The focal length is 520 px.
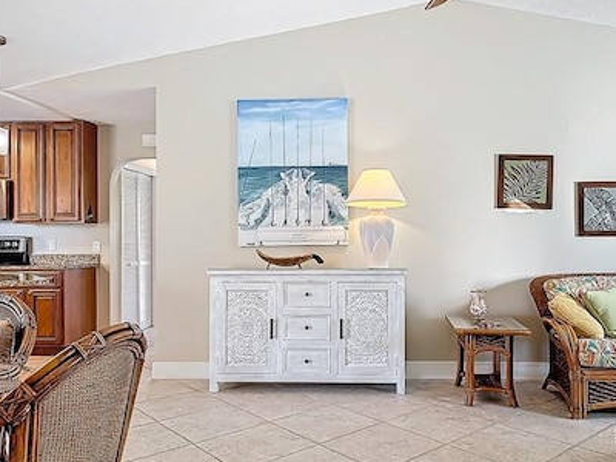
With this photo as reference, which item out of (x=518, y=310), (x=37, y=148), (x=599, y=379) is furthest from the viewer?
(x=37, y=148)

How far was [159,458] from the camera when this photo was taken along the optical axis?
299cm

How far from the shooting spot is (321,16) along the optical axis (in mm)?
4378

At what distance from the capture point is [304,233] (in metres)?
4.53

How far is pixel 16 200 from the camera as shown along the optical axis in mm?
6265

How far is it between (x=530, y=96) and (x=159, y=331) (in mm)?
3830

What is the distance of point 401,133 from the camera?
444cm

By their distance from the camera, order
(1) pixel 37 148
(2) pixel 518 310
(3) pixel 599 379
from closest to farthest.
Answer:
(3) pixel 599 379 → (2) pixel 518 310 → (1) pixel 37 148

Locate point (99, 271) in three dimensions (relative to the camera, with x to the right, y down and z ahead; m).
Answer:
(-2.38, 0.46, 6.40)

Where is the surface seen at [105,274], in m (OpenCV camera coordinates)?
(-2.31, 0.50, 6.40)

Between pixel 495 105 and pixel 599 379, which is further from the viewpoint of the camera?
pixel 495 105

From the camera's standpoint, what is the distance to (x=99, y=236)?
6396 mm

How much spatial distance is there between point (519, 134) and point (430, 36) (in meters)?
1.17

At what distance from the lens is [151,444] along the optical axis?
320 centimetres

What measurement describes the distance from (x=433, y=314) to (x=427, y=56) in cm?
226

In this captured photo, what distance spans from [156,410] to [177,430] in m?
0.48

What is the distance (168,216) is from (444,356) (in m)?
2.70

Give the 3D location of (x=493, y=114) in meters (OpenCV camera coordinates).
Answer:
(1.62, -1.02, 4.34)

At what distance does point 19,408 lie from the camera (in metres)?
1.18

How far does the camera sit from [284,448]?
119 inches

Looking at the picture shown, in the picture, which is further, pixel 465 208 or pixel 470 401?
pixel 465 208

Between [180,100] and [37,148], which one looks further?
[37,148]

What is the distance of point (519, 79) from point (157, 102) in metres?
3.19
